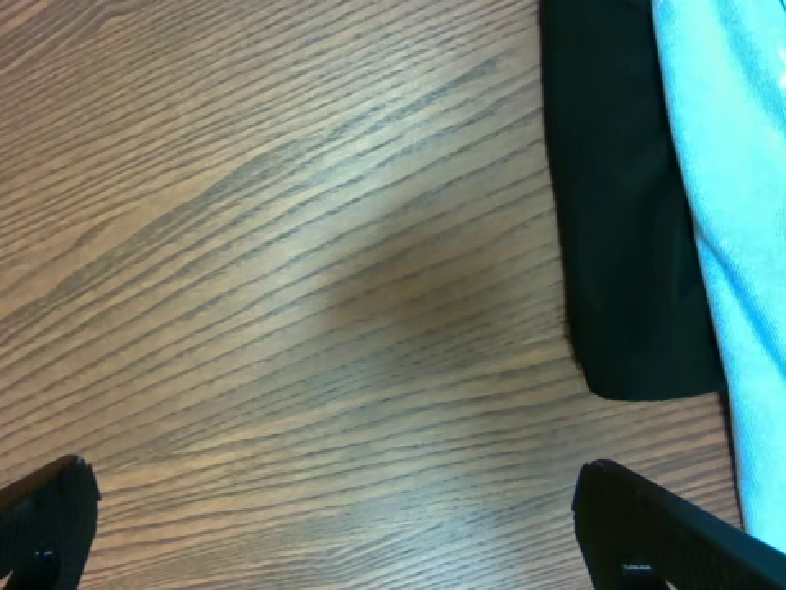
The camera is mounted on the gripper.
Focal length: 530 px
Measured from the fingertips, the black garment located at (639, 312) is 0.18 metres away.
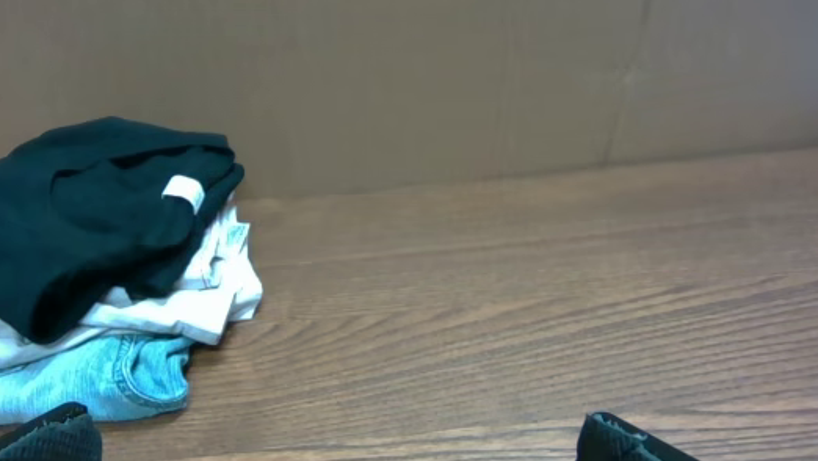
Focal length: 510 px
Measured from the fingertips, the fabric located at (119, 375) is 0.26 metres away.
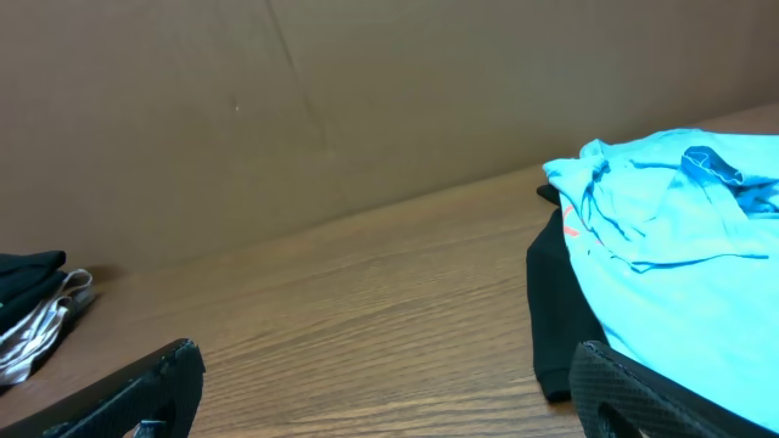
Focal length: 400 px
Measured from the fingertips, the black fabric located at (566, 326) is 0.26 metres away.
